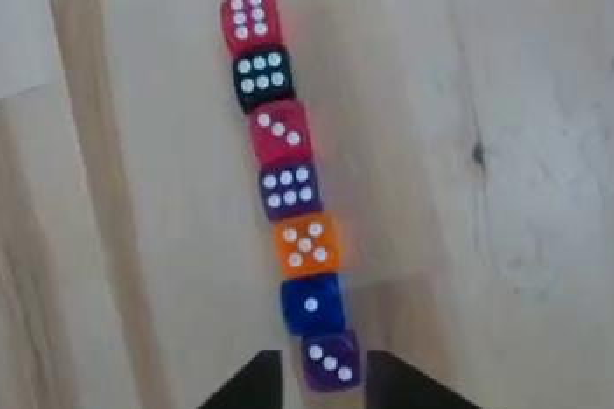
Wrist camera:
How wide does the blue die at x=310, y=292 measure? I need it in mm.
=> I'd say 13 millimetres.
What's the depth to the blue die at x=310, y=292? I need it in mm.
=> I'd estimate 133 millimetres.
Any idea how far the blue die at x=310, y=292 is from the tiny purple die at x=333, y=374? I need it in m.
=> It's about 0.020 metres.
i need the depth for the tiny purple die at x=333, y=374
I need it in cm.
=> 13.1 centimetres or so.
